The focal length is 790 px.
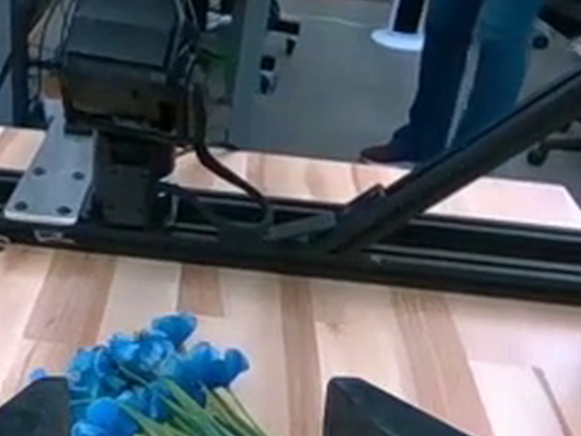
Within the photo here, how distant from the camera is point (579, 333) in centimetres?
55.0

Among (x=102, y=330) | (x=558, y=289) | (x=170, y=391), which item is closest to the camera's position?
(x=170, y=391)

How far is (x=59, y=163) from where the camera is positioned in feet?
1.936

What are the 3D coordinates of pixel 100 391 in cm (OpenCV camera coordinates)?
(-9.5, 8.7, 38.0)

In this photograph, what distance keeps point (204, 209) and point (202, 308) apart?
3.59 inches

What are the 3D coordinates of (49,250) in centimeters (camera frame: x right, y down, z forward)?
(-16.7, 2.2, 52.7)

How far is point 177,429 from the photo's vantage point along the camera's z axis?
0.372 meters

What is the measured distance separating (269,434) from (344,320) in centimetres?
12.3

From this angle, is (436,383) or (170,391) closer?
(170,391)

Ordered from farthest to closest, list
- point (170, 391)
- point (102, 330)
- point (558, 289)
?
1. point (558, 289)
2. point (102, 330)
3. point (170, 391)

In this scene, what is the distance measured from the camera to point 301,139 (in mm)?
2971

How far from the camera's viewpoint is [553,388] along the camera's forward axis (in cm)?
49.2

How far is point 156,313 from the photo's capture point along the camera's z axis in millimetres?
487

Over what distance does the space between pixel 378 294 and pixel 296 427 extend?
0.151 m

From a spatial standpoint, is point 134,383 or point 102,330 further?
point 102,330

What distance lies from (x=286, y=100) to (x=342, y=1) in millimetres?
1667

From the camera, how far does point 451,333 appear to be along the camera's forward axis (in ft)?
1.721

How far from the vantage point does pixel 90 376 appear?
38.7cm

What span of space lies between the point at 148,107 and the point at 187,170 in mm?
178

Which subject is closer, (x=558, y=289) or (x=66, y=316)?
(x=66, y=316)

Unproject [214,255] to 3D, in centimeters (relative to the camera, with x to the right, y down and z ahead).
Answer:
(-5.4, 2.6, 54.3)

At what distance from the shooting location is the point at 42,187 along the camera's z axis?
0.556 m

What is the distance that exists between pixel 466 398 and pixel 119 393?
204 mm
